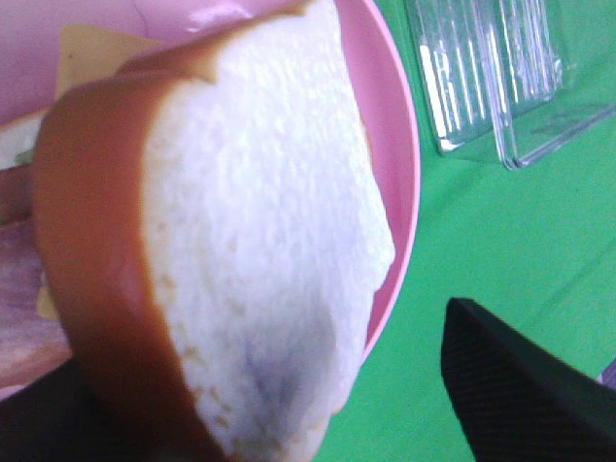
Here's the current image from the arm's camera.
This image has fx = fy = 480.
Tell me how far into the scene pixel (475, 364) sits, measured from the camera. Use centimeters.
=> 10 cm.
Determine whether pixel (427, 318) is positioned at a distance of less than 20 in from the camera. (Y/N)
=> Y.
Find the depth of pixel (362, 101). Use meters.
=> 0.21 m.
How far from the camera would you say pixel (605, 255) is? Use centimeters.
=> 39 cm.
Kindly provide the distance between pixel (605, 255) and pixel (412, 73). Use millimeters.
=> 250 mm.
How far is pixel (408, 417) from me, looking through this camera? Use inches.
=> 11 in.
